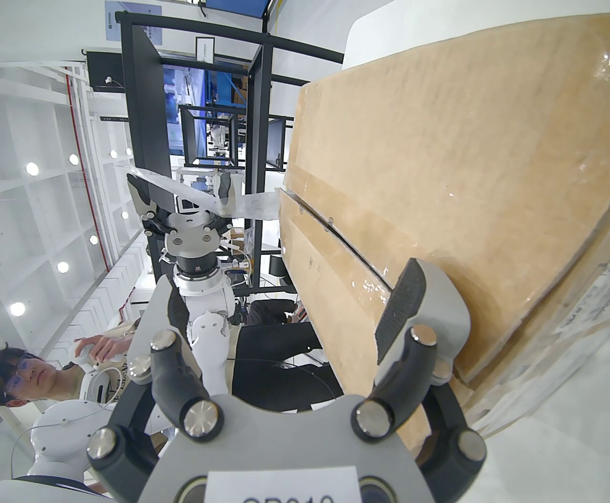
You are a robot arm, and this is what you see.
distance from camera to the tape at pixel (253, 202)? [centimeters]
It's roughly 32.0 centimeters from the lens.
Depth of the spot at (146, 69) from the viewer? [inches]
Approximately 22.4 inches.
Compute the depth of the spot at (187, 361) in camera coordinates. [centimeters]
Somewhere near 7.3 centimeters.
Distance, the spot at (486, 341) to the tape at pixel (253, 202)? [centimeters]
They're about 28.9 centimeters apart.
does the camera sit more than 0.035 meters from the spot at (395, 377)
Yes
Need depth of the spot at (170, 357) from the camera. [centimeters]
It's roughly 7.1 centimeters from the lens.
